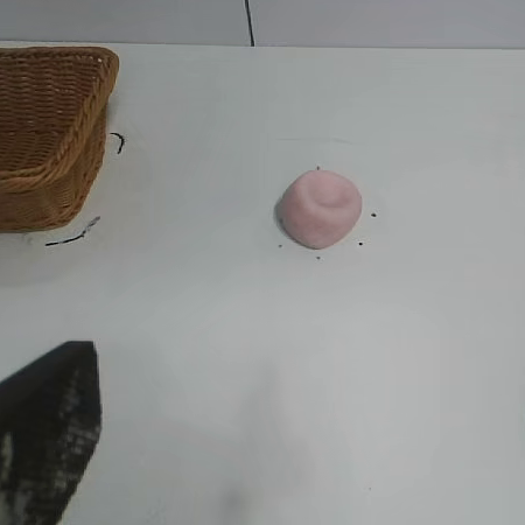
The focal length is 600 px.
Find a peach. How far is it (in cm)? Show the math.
Pixel: (317, 209)
Endpoints: (290, 238), (349, 179)
Apparent span = √((349 - 290)² + (238 - 179)²) = 83 px
True span ≈ 6.9 cm
Depth = focal length × true span / apparent span = 600 × 6.9 / 83 = 49.9 cm
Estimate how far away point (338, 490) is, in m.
0.35
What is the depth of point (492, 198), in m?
0.52
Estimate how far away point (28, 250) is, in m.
0.49
